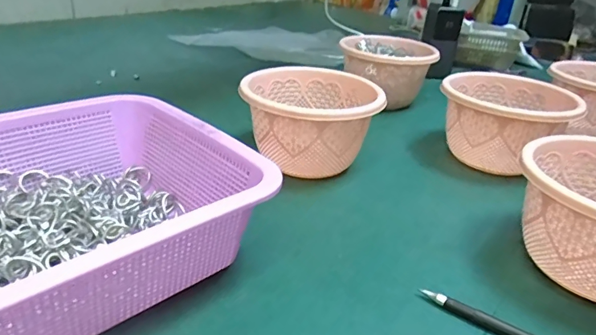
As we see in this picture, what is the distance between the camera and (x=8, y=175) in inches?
13.88

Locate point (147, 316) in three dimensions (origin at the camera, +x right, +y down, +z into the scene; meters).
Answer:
(-0.098, 0.098, 0.291)

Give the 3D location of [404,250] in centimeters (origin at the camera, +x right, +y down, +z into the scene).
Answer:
(8.8, 6.9, 36.6)

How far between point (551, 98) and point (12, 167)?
1.818ft

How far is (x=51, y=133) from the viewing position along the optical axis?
376mm

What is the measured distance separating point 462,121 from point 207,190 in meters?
0.289

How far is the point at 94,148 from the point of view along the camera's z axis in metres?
0.396

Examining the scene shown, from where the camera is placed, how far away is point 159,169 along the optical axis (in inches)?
15.81

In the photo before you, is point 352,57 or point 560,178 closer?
point 560,178

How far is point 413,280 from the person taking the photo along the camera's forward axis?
338mm

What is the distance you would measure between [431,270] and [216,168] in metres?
0.186

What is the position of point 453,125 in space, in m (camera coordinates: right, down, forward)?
(0.176, -0.048, 0.503)

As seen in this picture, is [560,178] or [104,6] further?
[104,6]

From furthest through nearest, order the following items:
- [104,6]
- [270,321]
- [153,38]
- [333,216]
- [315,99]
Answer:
1. [104,6]
2. [153,38]
3. [315,99]
4. [333,216]
5. [270,321]

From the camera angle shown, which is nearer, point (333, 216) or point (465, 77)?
point (333, 216)

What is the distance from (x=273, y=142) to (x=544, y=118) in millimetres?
267

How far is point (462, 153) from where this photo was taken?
0.504m

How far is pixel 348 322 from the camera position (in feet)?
0.980

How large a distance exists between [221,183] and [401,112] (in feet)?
1.318

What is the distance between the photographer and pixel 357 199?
44.1cm

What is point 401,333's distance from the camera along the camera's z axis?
0.293 m

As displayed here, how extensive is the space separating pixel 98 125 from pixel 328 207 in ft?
0.730

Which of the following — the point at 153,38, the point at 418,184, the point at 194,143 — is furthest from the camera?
the point at 153,38
